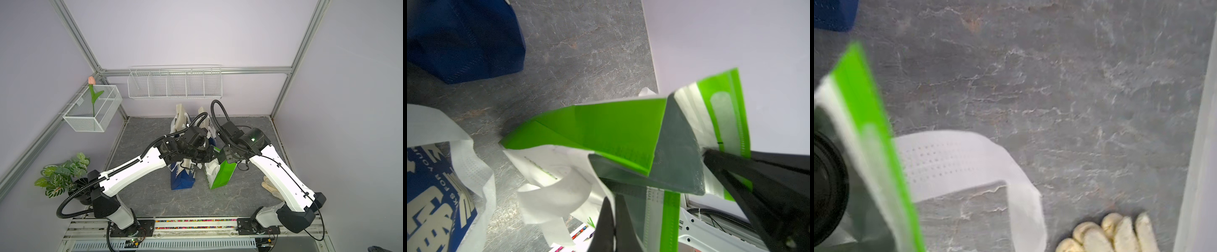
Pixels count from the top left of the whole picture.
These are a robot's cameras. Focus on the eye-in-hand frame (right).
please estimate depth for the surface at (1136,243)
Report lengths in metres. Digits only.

0.448

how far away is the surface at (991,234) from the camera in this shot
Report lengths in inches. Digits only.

15.3

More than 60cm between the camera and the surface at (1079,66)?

no

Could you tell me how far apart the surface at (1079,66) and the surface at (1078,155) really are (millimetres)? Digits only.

99

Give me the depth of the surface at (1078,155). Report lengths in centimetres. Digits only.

44.3

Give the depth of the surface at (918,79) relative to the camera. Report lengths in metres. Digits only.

0.371

